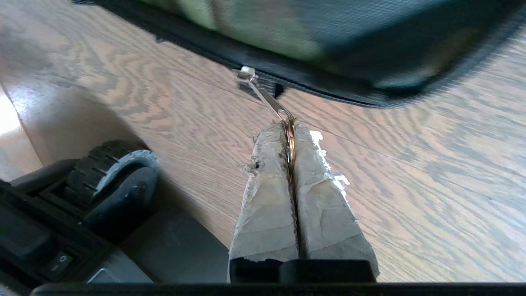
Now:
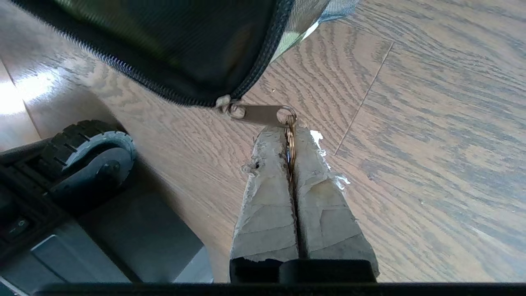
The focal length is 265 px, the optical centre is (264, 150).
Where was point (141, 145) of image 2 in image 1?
[166, 162]
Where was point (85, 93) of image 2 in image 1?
[102, 112]
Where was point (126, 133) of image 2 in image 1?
[151, 151]
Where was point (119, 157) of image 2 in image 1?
[146, 177]
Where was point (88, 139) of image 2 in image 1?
[116, 160]
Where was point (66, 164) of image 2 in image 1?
[97, 189]
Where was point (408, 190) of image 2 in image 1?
[478, 189]
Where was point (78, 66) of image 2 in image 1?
[96, 83]
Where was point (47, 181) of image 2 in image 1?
[79, 209]
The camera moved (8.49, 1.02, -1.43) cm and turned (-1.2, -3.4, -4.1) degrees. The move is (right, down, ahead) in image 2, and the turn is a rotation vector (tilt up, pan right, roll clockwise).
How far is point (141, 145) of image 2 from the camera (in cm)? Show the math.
In image 1: (166, 162)
Lens distortion: small
Without the rotation = (166, 162) rotated by (1.2, 3.4, 4.1) degrees = (183, 150)
Disparity in x = 183 - 141 = 42 px
Pixels from centre = 183 - 264 = -81 px
Depth = (focal length * move right - pixels from centre * move ahead) / disparity = (265 * 8.49 - (-81) * (-1.43)) / 42 = (2249.85 - 115.83) / 42 = 2134.02 / 42 = 50.8 cm
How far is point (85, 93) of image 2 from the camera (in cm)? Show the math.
In image 1: (102, 112)
Lens distortion: small
Without the rotation = (102, 112) rotated by (1.2, 3.4, 4.1) degrees = (126, 97)
Disparity in x = 126 - 85 = 41 px
Pixels from centre = 126 - 264 = -138 px
Depth = (focal length * move right - pixels from centre * move ahead) / disparity = (265 * 8.49 - (-138) * (-1.43)) / 41 = (2249.85 - 197.34) / 41 = 2052.51 / 41 = 50.1 cm
